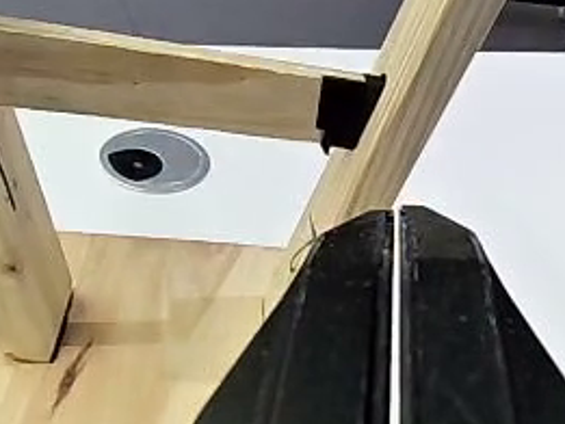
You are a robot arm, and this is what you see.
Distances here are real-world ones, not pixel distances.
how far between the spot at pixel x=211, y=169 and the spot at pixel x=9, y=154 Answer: 18.5 centimetres
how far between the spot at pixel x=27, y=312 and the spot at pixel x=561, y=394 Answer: 20.3 centimetres
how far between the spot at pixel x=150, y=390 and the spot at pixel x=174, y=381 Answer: 0.7 centimetres
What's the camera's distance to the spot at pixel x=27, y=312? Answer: 23.4 centimetres
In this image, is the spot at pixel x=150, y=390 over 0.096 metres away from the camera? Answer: yes
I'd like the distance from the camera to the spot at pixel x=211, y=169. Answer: 39.9 centimetres
